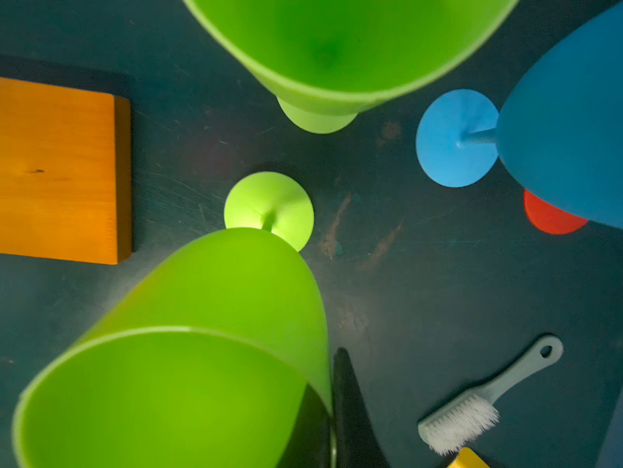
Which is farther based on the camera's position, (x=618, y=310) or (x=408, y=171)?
(x=618, y=310)

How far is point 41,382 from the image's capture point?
0.225 feet

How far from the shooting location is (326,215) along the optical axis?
0.753 feet

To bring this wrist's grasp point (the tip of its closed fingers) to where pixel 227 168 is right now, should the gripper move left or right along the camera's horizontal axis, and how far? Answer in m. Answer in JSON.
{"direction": "left", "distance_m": 0.074}

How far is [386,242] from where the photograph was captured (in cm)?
23.6

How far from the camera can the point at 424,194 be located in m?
0.225

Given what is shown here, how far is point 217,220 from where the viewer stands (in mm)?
231

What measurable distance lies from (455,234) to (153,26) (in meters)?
0.293

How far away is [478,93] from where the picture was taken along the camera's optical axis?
200 millimetres

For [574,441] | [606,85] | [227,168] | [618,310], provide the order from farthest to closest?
[574,441] → [618,310] → [227,168] → [606,85]

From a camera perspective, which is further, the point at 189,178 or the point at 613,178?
the point at 189,178

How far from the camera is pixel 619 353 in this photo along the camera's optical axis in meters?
0.265

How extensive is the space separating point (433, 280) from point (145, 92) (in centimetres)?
28.7

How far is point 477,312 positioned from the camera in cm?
25.3

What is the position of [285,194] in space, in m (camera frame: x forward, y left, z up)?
(0.220, 0.021, 0.032)

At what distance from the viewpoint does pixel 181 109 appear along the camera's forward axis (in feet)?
0.682

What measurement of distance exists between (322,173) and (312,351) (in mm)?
168

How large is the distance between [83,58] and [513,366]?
1.504 ft

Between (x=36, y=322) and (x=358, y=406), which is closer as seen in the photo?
(x=358, y=406)

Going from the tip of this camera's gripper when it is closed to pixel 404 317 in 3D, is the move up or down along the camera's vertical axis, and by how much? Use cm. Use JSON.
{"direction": "down", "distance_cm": 3.1}

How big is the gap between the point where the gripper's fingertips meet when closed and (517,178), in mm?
125

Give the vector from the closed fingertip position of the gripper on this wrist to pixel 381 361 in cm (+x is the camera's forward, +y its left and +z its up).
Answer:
(16.9, -6.6, -7.4)

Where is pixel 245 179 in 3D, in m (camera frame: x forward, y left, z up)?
(0.217, 0.053, 0.043)

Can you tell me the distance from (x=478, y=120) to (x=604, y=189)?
5.98 inches

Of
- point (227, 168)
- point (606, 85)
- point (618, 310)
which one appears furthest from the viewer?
point (618, 310)

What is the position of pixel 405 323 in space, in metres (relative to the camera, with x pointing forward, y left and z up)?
(0.256, -0.092, -0.081)

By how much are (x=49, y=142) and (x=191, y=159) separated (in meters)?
0.093
